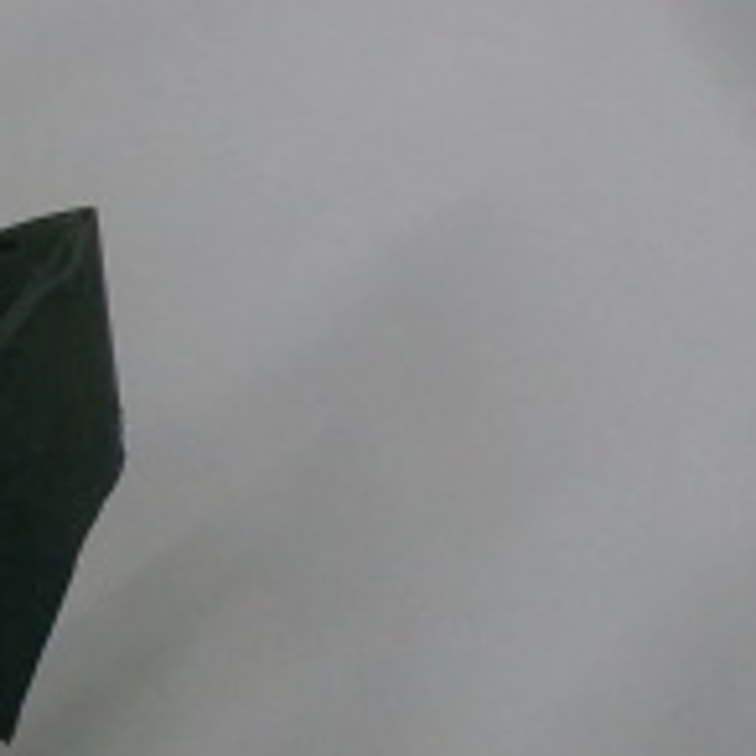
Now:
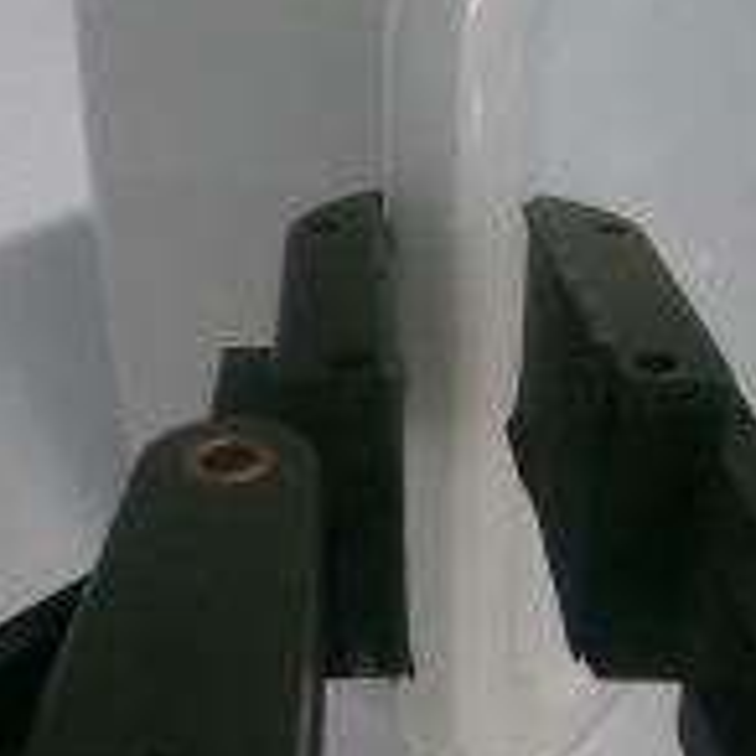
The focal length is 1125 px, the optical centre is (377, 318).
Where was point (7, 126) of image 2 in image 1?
out of view
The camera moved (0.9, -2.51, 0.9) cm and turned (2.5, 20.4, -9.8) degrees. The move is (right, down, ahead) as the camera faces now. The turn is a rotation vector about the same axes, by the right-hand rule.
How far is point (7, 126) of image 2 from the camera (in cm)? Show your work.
In image 1: out of view, so can't triangulate
Depth by eye ≈ 19.4 cm
